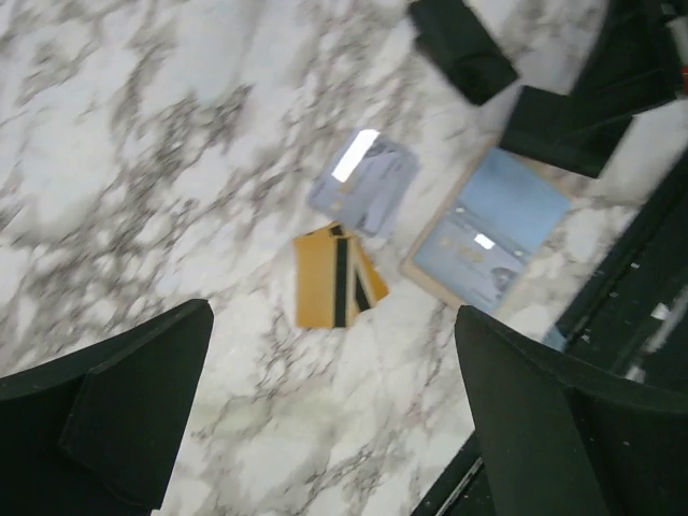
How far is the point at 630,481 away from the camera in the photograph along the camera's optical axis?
5.9 cm

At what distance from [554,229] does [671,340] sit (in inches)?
6.50

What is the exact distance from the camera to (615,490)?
0.062 metres

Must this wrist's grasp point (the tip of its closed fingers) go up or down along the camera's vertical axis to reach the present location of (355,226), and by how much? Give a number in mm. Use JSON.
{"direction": "up", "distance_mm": 54}

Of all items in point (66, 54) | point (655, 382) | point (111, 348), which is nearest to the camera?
point (111, 348)

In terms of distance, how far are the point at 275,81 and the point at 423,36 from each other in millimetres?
147

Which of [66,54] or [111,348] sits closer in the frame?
[111,348]

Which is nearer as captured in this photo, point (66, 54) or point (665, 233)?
point (66, 54)

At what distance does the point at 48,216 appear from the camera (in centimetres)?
39.4

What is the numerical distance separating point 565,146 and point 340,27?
0.774 feet

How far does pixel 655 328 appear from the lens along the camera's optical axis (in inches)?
16.59

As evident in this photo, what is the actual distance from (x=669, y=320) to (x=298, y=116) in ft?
1.387

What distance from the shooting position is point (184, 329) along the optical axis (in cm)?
12.5

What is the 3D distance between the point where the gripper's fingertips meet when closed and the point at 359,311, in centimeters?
25.7

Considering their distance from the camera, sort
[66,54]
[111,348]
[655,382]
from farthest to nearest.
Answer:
[655,382] → [66,54] → [111,348]

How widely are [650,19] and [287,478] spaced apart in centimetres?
45.8

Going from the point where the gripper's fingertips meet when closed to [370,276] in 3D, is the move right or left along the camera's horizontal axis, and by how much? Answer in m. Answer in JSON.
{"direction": "right", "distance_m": 0.029}

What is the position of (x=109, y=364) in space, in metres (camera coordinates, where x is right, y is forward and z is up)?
(-0.050, 0.088, -0.021)

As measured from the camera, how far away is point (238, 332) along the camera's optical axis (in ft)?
1.324

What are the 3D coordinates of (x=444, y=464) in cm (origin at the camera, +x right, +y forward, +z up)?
(9.7, 41.5, -20.0)

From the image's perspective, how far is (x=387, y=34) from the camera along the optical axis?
0.404m

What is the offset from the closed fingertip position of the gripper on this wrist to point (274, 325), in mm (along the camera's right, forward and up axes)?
(-63, 256, -41)

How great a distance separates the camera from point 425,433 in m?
0.414

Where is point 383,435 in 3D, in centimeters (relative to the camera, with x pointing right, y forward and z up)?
(3.6, 41.2, -17.0)

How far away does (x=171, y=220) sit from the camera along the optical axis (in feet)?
1.308

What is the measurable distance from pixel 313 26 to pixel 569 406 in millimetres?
421

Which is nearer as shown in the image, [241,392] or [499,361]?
[499,361]
